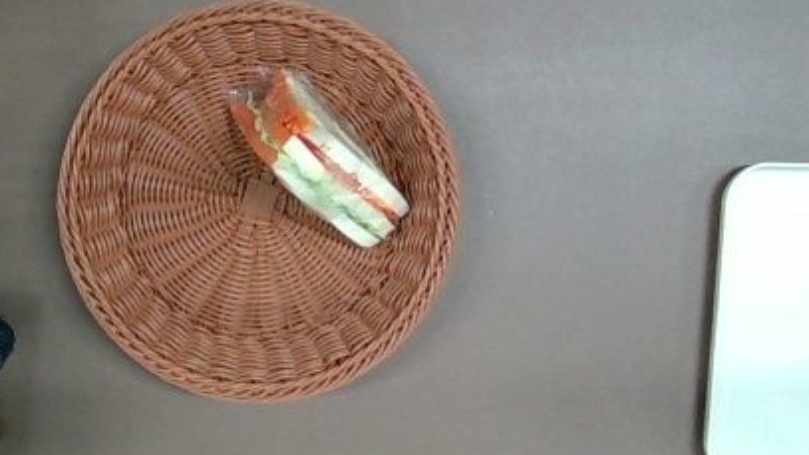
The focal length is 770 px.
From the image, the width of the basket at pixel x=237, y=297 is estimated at 29.1 cm.
